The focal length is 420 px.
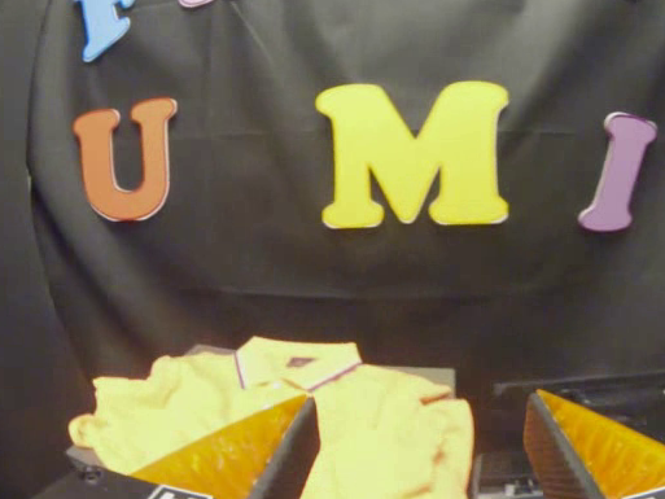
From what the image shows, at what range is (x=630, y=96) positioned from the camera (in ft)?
2.151

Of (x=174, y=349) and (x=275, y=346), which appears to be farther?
(x=174, y=349)

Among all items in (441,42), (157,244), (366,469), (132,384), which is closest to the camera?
(366,469)

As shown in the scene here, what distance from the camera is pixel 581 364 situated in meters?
0.827

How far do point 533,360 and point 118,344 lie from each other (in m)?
1.088

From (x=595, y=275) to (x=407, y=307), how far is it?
1.398 feet

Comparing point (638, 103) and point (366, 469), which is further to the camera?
point (638, 103)

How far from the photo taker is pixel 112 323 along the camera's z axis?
1.025 metres

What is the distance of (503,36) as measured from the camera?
26.99 inches

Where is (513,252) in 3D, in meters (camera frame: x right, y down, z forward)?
(0.370, 0.008, 0.802)

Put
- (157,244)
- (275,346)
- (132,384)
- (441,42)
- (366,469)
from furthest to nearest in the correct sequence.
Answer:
(157,244) → (441,42) → (275,346) → (132,384) → (366,469)

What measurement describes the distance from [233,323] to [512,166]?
73.7 centimetres

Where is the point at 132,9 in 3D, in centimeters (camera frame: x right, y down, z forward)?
(-56.9, -67.5, 80.1)

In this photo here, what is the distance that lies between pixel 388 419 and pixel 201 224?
2.228ft

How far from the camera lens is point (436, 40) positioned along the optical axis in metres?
0.713

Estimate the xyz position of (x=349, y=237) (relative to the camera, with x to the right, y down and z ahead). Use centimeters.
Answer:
(3.4, -2.7, 85.7)

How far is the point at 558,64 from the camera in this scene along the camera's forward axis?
66.6cm

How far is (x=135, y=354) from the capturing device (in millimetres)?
1042

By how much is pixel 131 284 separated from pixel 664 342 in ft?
4.363

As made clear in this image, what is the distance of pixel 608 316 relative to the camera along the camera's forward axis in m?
0.790

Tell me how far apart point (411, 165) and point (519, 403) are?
1.757 feet

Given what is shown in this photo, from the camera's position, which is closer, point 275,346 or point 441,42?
point 275,346

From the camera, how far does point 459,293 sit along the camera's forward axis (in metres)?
0.845
